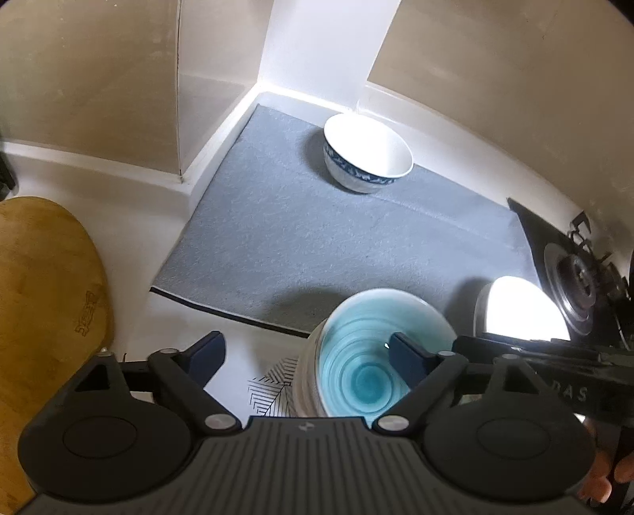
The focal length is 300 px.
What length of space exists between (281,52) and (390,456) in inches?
15.98

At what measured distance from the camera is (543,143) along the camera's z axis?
0.426 meters

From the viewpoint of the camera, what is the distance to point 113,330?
20.0cm

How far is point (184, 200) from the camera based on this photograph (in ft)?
0.792

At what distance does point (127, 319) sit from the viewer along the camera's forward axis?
211mm

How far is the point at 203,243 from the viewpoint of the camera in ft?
0.856

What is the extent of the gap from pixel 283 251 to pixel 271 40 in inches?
10.74

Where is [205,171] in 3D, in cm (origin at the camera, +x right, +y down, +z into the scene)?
(-10.5, -9.1, 25.9)

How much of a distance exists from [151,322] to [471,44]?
580 millimetres

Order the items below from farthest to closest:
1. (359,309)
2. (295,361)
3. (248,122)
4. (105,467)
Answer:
(248,122) > (295,361) > (359,309) > (105,467)

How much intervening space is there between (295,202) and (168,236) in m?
0.141

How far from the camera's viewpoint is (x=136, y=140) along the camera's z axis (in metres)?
0.199

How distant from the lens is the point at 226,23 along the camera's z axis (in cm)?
16.9

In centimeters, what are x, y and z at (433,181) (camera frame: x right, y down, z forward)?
(18.2, -12.7, 40.3)

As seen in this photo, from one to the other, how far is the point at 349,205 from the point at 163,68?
24.7 centimetres

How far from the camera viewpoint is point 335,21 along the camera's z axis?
0.253 meters

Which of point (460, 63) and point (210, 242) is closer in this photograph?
point (210, 242)

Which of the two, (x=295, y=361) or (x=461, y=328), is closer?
(x=295, y=361)

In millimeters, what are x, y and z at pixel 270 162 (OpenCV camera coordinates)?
(-51, -123, 329)

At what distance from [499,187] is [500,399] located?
0.554 meters

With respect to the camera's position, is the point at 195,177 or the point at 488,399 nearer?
the point at 488,399

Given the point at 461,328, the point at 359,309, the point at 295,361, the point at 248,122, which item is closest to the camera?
the point at 359,309

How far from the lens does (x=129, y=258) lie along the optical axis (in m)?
0.236
